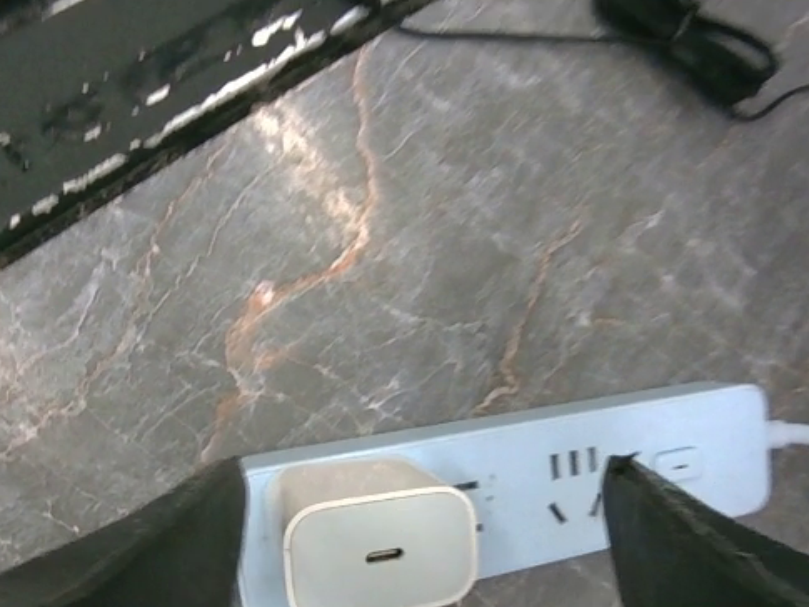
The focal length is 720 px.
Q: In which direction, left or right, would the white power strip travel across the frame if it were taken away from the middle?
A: right
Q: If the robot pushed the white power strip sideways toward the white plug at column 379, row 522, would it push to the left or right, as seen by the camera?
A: left
